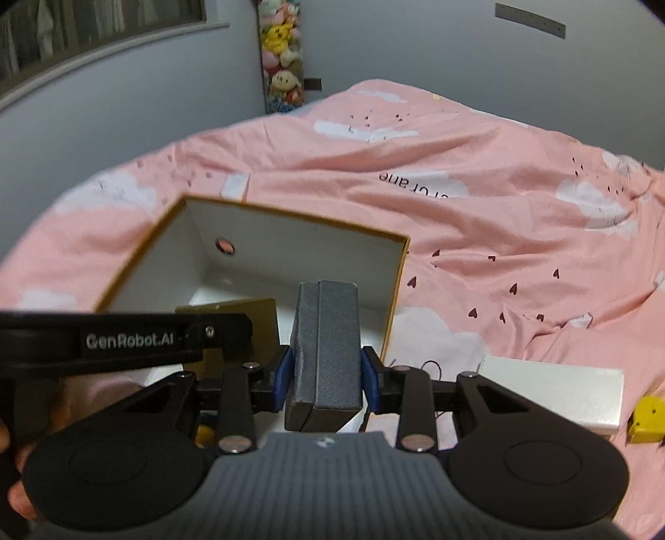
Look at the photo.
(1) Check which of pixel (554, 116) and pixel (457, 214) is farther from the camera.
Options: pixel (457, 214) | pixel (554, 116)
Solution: pixel (554, 116)
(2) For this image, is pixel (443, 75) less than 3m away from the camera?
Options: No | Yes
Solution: Yes
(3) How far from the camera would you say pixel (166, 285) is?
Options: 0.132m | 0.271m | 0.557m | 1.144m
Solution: 0.271m
